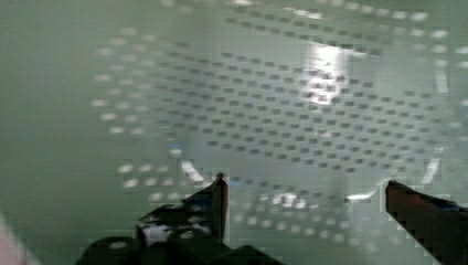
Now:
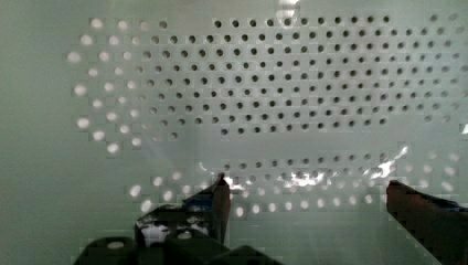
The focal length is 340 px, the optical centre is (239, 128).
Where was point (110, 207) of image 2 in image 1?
out of view
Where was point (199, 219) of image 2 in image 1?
on the gripper
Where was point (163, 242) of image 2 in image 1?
on the gripper
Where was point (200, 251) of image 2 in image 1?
on the gripper
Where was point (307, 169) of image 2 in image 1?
out of view
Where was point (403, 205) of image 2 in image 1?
on the gripper
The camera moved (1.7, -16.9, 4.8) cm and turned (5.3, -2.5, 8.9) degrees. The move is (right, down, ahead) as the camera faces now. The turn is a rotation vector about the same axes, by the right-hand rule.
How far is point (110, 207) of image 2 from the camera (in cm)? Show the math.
Match in image 1: out of view, so can't triangulate
Depth ≈ 17.7 cm
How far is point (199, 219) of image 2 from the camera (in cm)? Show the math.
Match in image 1: it moves with the camera, so can't triangulate
Depth ≈ 11.6 cm
